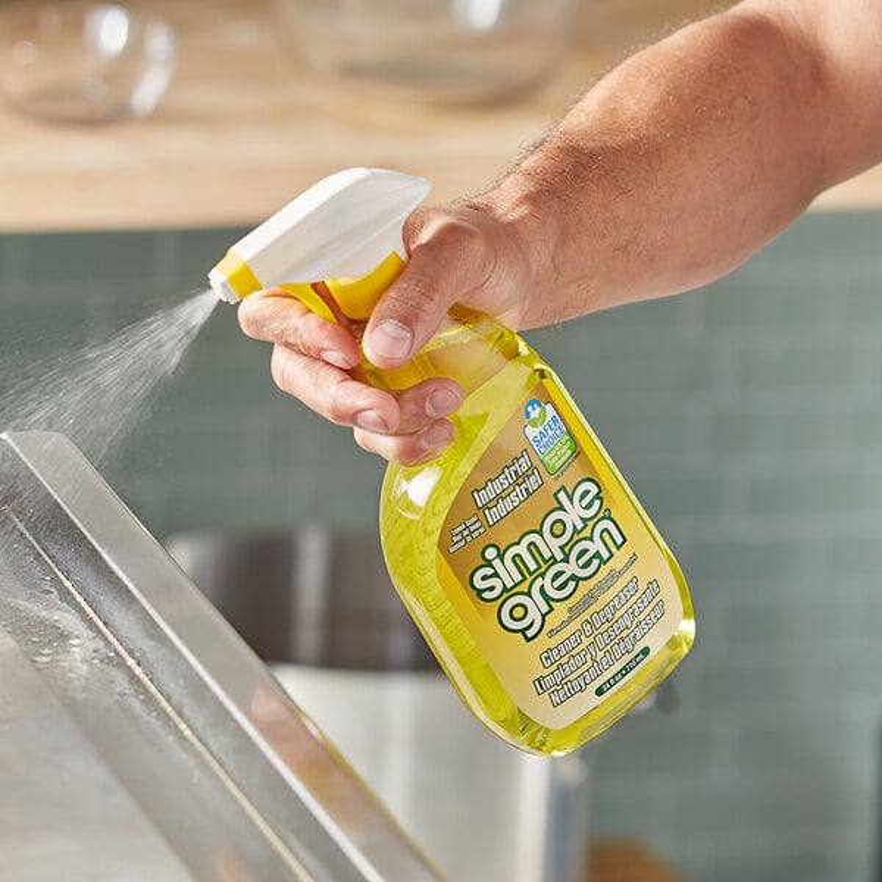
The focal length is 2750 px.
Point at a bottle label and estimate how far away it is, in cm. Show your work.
Location: (556, 565)
Endpoints: (526, 397), (585, 712)
Span in pixels = sqrt((585 - 526)^2 + (712 - 397)^2) = 320 px
Real span: about 13.7 cm
Depth = focal length * real span / span in pixels = 2750 * 13.7 / 320 = 117.7 cm
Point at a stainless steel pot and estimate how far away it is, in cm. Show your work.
Location: (394, 704)
Endpoints: (215, 534), (568, 881)
Span in pixels = sqrt((568 - 215)^2 + (881 - 534)^2) = 495 px
Real span: about 40.7 cm
Depth = focal length * real span / span in pixels = 2750 * 40.7 / 495 = 226.1 cm
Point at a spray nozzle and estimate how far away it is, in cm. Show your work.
Location: (327, 241)
Endpoints: (218, 291), (427, 191)
Span in pixels = sqrt((427 - 218)^2 + (291 - 191)^2) = 232 px
Real span: about 9.1 cm
Depth = focal length * real span / span in pixels = 2750 * 9.1 / 232 = 107.9 cm
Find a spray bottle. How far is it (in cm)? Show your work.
Location: (496, 491)
Endpoints: (315, 187), (619, 716)
Span in pixels = sqrt((619 - 315)^2 + (716 - 187)^2) = 610 px
Real span: about 26.0 cm
Depth = focal length * real span / span in pixels = 2750 * 26.0 / 610 = 117.2 cm
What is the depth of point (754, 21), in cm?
155.6
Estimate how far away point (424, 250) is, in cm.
113.5
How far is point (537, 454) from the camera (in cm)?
116.9
